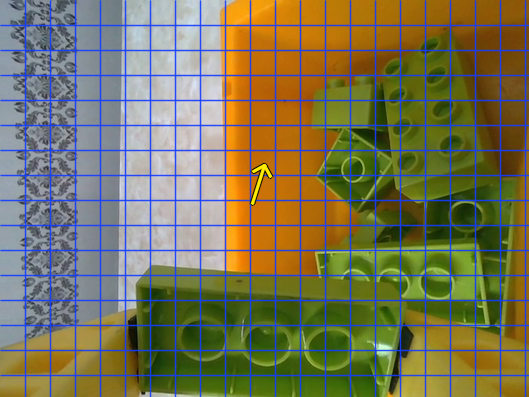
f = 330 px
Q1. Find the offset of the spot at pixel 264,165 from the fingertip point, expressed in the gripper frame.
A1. Relative to the jaws and in their own frame, the spot at pixel 264,165 is 0 inches left, 1 inch up and 3 inches forward.

